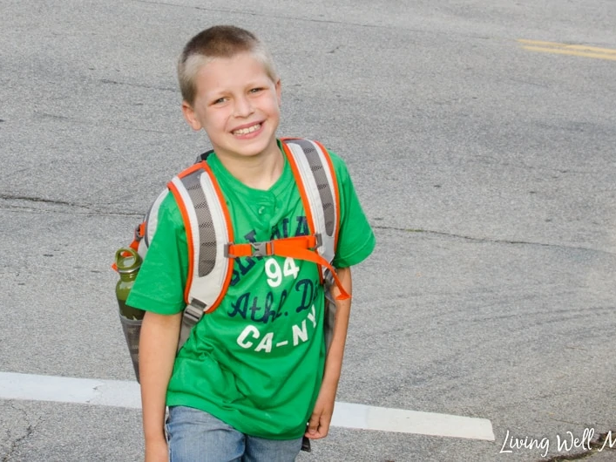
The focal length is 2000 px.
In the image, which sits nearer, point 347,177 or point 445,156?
point 347,177

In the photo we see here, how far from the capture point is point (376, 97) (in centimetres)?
1703

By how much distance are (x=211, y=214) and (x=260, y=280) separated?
0.26m

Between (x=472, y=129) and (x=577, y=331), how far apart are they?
18.0 ft

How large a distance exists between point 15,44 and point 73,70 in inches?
42.0

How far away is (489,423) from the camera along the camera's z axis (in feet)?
29.7

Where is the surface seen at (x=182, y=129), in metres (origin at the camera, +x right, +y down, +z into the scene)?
(-0.93, -0.75, 14.86)

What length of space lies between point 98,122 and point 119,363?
18.3 ft

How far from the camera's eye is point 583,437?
893 centimetres

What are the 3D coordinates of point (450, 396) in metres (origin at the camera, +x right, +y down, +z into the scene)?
(0.67, 0.78, 9.43)

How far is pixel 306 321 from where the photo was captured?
5438mm

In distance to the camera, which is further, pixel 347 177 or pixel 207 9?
pixel 207 9

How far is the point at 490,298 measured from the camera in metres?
11.2

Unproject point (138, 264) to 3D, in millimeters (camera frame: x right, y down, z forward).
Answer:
(-456, 90, 5375)

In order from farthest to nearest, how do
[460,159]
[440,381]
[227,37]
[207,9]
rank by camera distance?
[207,9] → [460,159] → [440,381] → [227,37]

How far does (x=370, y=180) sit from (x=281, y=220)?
341 inches

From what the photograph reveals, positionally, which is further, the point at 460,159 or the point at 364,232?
the point at 460,159

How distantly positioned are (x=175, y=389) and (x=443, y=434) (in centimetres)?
363

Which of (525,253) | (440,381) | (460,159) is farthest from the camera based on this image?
(460,159)

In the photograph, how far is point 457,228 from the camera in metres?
12.8

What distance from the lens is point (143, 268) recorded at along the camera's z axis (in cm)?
512

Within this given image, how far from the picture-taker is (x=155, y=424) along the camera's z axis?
17.5 feet

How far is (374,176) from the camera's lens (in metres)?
14.1
